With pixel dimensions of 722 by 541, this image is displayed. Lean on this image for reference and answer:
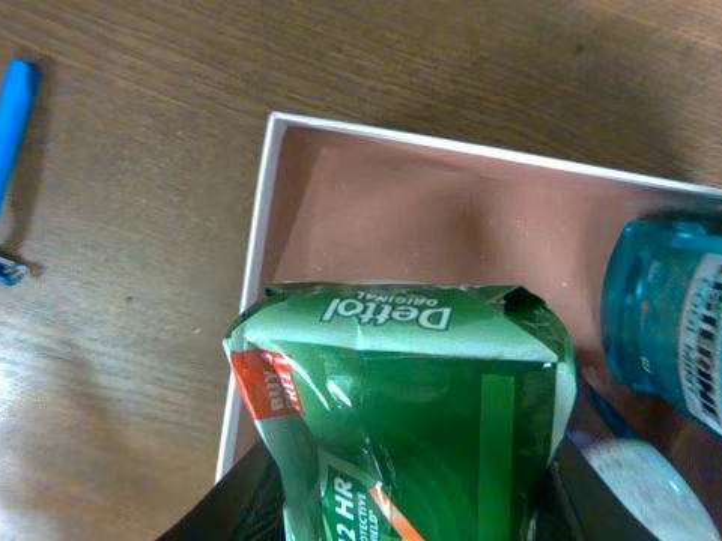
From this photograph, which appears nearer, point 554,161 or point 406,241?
point 554,161

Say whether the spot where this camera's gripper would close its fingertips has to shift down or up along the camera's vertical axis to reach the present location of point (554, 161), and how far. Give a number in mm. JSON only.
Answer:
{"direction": "up", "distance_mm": 69}

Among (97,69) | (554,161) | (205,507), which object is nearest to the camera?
(205,507)

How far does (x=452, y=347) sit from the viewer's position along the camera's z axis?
0.226 ft

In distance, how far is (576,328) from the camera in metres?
0.242

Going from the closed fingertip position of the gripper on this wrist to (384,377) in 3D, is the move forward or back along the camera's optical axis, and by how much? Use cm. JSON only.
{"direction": "back", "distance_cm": 2.3}

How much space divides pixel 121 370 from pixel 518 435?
0.843ft

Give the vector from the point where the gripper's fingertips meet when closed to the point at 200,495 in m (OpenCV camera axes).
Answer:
(-0.093, 0.092, 0.182)

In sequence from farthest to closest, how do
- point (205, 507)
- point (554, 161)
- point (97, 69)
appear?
point (97, 69) > point (554, 161) > point (205, 507)

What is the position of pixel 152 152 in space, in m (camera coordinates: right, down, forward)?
(-0.107, -0.061, 0.255)

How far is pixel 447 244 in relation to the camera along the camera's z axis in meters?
0.244

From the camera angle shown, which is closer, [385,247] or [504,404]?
[504,404]

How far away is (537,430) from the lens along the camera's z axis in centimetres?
6.8

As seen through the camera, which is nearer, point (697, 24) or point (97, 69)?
point (697, 24)

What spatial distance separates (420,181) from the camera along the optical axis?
242mm

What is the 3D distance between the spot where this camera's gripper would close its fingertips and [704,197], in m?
0.139

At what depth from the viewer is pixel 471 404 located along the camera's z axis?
6.9 centimetres

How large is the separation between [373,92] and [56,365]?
22.8 cm

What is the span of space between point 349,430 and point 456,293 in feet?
0.089

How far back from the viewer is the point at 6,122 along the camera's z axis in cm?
24.7

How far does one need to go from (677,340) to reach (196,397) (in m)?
0.231

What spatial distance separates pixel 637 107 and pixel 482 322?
0.212 metres

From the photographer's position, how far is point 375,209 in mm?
246

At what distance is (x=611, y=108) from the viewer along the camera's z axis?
228 mm

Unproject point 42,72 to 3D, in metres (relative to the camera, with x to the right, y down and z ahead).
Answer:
(-0.164, -0.102, 0.255)

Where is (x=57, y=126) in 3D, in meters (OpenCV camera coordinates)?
(-0.158, -0.075, 0.258)

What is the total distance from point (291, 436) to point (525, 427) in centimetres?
3.6
